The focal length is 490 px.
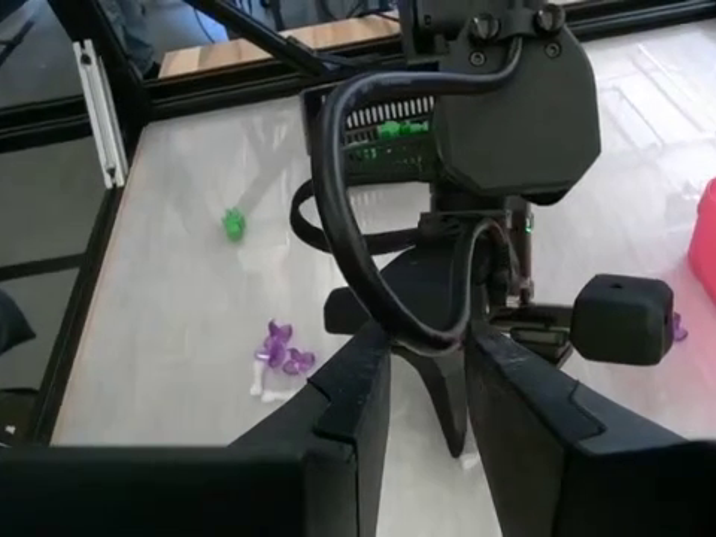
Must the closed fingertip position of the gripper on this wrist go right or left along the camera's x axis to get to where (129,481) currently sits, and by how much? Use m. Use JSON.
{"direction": "left", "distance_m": 0.034}

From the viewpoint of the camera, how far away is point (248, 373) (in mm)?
354

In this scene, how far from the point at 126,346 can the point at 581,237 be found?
0.370 meters

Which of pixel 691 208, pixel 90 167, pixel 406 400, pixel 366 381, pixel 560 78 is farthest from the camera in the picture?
pixel 90 167

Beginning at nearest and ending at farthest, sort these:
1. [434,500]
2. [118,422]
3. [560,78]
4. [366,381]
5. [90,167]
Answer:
[366,381], [560,78], [434,500], [118,422], [90,167]

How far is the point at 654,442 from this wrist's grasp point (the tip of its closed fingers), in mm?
55

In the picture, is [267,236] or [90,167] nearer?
[267,236]

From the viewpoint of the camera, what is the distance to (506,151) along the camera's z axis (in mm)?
178

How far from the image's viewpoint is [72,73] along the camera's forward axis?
2.382 m

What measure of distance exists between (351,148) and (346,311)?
195 mm

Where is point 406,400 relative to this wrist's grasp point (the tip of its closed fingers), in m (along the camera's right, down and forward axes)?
(0.014, 0.069, 0.212)

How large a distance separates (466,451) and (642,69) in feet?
1.582

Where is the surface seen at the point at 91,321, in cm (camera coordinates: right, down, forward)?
(-21.7, 4.3, 41.1)

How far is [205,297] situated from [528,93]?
310 mm

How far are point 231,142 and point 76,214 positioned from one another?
0.582 feet

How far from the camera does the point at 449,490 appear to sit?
281 millimetres

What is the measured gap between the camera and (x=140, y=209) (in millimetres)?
497

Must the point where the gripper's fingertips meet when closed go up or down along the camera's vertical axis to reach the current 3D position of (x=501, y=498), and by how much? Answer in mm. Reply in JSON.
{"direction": "down", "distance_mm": 22}

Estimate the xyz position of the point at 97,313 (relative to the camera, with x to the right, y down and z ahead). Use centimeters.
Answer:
(-21.4, 3.7, 41.4)

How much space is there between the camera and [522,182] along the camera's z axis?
0.584ft

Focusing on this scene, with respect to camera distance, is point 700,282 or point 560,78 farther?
point 700,282

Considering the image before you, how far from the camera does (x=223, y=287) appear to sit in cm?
41.1

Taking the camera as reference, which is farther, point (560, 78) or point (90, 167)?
point (90, 167)

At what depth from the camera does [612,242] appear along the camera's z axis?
37.6 cm

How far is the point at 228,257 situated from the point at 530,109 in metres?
0.314

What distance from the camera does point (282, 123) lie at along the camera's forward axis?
0.561 metres

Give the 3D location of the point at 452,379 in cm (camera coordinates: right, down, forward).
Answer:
(5.5, 6.4, 27.7)
